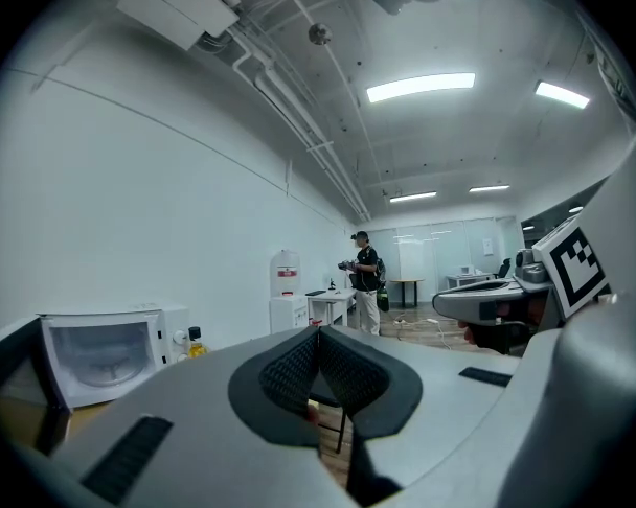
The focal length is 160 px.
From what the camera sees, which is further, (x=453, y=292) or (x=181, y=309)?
(x=181, y=309)

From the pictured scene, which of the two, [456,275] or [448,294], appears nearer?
[448,294]

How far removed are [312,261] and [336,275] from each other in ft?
3.407

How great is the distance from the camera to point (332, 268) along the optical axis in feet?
10.328

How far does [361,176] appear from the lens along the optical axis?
402.0 cm

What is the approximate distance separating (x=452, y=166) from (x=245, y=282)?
5270 millimetres

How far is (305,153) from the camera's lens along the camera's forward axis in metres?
2.571

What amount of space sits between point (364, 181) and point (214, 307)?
183.00 inches

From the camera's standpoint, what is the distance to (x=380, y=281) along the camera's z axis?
2.218 metres

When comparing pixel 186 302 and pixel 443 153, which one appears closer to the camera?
pixel 186 302

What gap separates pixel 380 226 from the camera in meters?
4.931

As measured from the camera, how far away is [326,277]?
2.882m

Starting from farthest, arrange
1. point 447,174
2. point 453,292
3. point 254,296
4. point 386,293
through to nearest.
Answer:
1. point 447,174
2. point 386,293
3. point 254,296
4. point 453,292

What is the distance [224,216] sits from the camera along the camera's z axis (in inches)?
46.18

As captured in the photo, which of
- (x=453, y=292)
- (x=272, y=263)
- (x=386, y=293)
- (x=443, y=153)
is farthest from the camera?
(x=443, y=153)

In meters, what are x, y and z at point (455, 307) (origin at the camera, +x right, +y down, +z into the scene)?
(0.147, 0.059, 0.134)

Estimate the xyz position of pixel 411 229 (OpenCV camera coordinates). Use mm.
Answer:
(2893, -747, 4442)

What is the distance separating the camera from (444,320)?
7.887 feet

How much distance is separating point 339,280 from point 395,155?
3270 millimetres

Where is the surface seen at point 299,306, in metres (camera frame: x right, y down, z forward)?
(-0.180, 0.526, 1.520)

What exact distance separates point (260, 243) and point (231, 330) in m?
0.858

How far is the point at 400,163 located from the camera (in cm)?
346.6

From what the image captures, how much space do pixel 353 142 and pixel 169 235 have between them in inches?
138.63
